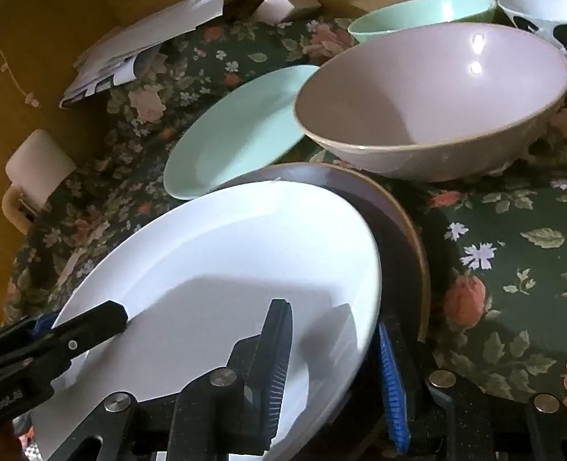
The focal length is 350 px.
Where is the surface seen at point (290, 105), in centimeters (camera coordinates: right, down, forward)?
(0.5, -11.9, 32.2)

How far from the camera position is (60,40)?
41.3 cm

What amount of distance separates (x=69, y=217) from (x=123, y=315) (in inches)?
11.37

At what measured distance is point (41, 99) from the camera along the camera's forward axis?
0.405m

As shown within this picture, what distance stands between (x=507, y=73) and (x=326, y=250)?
164mm

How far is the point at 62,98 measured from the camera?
432mm

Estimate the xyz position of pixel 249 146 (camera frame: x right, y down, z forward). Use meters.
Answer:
(-0.032, -0.075, 0.308)

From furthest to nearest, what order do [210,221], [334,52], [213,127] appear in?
[213,127] > [334,52] > [210,221]

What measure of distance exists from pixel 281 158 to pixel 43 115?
0.409 meters

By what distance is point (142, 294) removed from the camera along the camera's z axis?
20.1 centimetres

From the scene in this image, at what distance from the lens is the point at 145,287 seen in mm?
205

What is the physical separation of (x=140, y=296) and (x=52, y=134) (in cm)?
38.6

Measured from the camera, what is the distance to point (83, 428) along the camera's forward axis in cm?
6.0

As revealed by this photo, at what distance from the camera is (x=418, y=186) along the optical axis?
0.182 meters

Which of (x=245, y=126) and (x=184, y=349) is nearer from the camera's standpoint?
(x=184, y=349)

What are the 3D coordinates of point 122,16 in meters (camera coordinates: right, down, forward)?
(-0.295, -0.368, 0.482)

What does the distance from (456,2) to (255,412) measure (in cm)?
39.2

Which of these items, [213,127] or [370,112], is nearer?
[370,112]

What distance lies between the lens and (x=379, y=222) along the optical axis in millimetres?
151

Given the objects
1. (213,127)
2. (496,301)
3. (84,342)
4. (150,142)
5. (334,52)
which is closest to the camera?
(496,301)

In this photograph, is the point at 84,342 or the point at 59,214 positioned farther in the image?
the point at 59,214

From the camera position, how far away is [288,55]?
34.0 centimetres

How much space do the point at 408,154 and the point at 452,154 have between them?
1.8 cm
